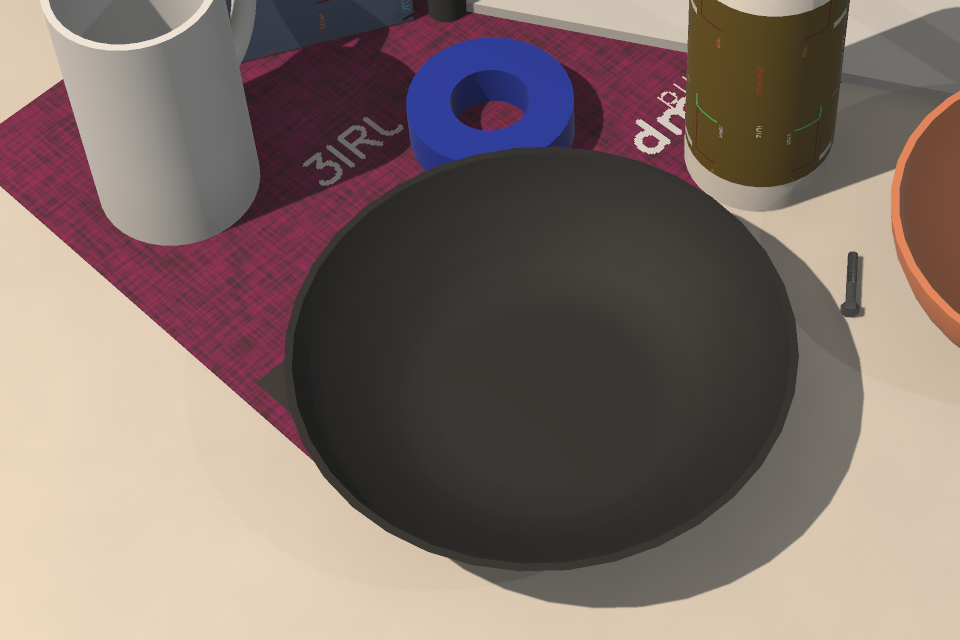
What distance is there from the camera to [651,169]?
862 mm

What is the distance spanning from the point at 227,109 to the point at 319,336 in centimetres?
9.6

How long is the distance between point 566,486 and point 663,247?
0.104 m

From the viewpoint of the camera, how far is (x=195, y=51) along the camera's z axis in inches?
32.49

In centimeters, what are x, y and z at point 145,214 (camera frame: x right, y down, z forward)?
(-13.0, -4.1, 88.8)

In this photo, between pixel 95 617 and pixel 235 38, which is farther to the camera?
pixel 235 38

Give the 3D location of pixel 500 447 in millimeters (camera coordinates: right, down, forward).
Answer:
(8, 47, 836)

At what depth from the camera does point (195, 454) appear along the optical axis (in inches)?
33.33

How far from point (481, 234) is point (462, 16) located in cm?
13.1

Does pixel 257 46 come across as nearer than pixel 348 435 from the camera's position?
No

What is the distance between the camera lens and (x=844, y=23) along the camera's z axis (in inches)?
32.84

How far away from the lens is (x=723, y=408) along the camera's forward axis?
32.63 inches

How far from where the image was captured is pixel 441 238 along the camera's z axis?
0.873 m

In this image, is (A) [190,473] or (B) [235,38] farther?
(B) [235,38]

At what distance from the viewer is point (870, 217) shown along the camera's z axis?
894 millimetres

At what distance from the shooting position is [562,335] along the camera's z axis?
863 millimetres

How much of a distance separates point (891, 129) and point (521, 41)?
0.154 meters
